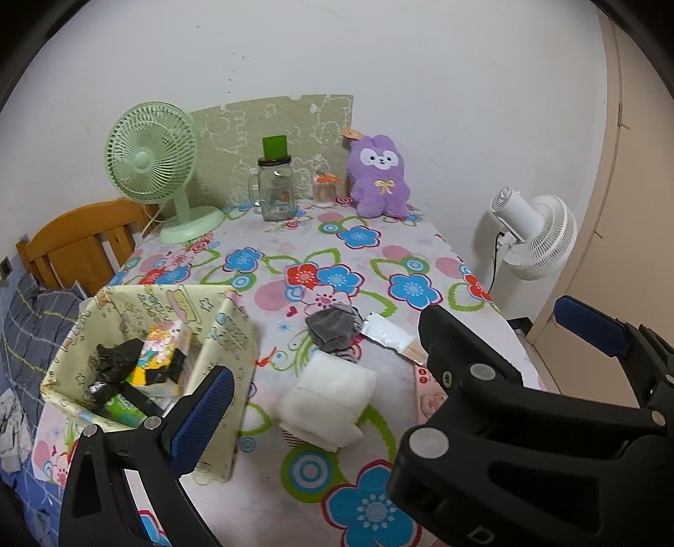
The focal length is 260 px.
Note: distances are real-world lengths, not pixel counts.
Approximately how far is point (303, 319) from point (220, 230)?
344mm

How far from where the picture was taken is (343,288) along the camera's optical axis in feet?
1.21

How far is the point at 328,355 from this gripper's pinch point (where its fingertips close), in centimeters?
13.1

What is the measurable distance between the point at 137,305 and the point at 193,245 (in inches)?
11.51

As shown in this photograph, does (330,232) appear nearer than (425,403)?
No

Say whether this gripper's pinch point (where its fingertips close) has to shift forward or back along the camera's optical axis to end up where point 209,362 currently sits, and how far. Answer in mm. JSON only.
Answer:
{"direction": "forward", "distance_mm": 31}

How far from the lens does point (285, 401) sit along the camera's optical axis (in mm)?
216

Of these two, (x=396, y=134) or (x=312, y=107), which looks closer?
(x=312, y=107)

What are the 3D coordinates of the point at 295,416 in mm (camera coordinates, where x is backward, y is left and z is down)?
(-203, 38, 105)

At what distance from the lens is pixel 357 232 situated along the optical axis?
500mm

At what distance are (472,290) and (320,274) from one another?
0.24 metres

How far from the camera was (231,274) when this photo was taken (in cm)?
39.5

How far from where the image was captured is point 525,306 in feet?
3.62

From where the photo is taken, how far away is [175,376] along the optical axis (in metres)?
0.19

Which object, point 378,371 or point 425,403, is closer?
point 425,403

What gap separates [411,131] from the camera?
0.57 m

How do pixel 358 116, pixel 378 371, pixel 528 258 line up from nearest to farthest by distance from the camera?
pixel 378 371 → pixel 358 116 → pixel 528 258

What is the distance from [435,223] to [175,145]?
727mm

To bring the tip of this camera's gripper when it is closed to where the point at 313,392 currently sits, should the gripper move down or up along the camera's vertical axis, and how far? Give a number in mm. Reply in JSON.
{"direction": "down", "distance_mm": 53}

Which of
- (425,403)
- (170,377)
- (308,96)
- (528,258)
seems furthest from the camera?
(528,258)

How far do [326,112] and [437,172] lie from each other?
350 mm

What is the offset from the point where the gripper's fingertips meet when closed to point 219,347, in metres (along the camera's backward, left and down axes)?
(-0.047, 0.090, 0.005)

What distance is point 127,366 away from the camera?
199mm

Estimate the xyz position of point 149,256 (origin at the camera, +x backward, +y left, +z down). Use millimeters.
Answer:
(-450, 415, -82)

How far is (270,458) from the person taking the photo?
190mm

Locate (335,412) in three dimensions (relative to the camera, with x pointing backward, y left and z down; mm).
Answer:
(-203, 3, 99)

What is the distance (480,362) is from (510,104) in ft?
2.87
